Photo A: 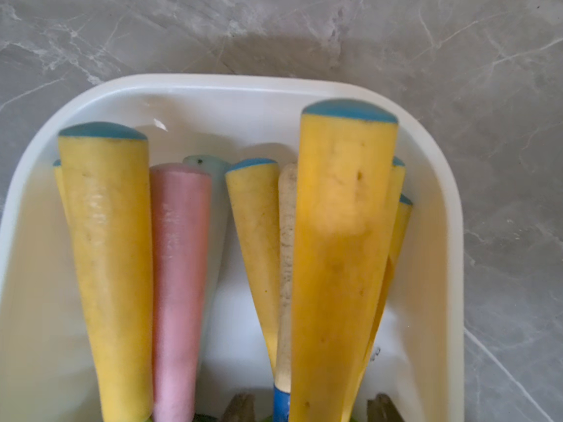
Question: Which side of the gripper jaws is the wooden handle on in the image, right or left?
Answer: Left

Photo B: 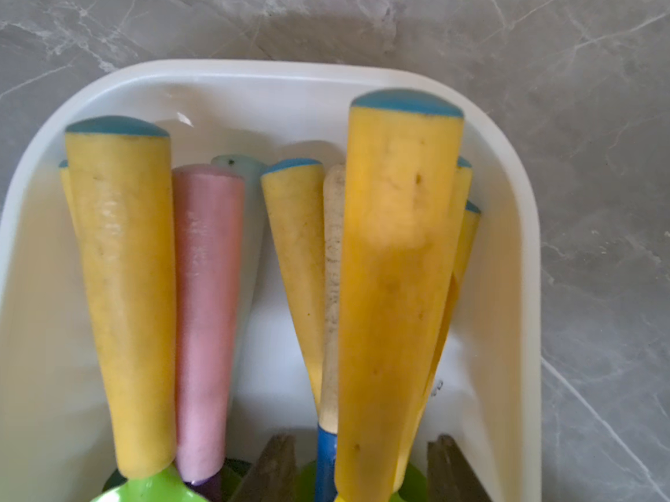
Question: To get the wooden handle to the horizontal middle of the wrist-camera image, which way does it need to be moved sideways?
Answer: Right

